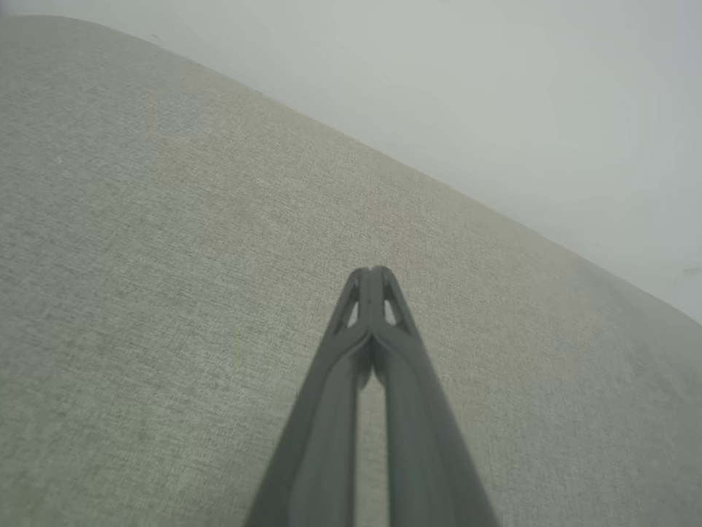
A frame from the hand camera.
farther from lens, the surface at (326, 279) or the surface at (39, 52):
the surface at (39, 52)
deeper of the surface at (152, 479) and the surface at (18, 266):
the surface at (18, 266)
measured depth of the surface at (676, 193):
59.6 cm
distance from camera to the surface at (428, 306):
27.1 cm
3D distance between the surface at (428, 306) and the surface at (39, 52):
39.4 cm
